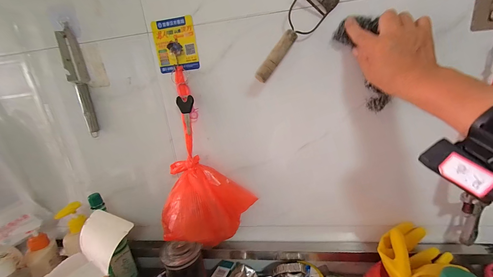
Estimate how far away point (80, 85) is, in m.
0.397
